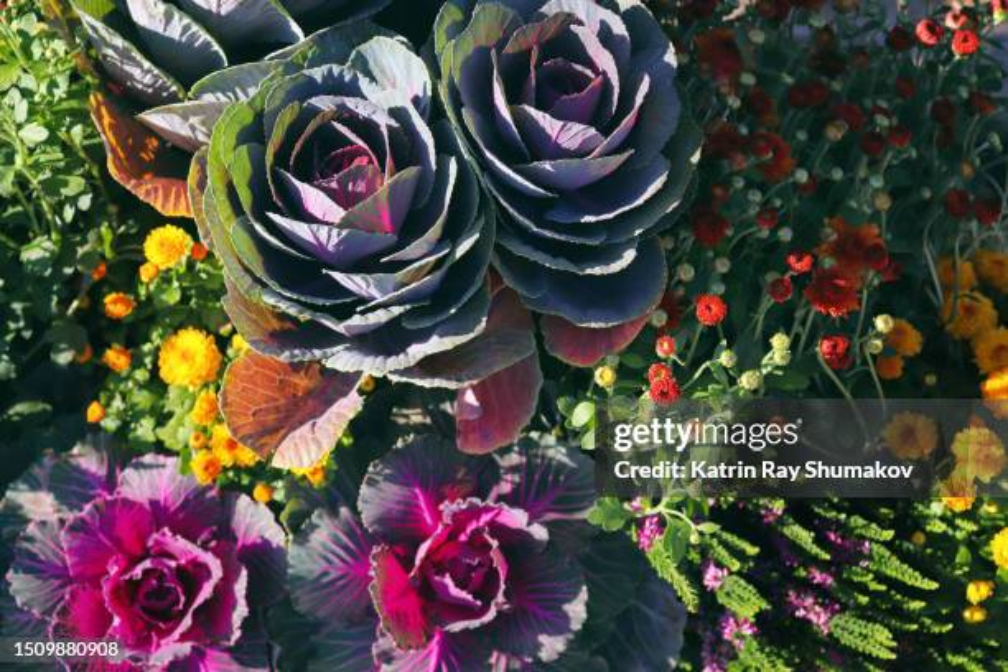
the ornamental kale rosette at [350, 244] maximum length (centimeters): 23.7
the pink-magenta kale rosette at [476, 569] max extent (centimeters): 24.0
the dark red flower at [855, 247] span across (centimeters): 4.3
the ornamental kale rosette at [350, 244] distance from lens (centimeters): 90.1
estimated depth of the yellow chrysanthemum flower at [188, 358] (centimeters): 104.2
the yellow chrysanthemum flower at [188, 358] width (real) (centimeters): 4.1
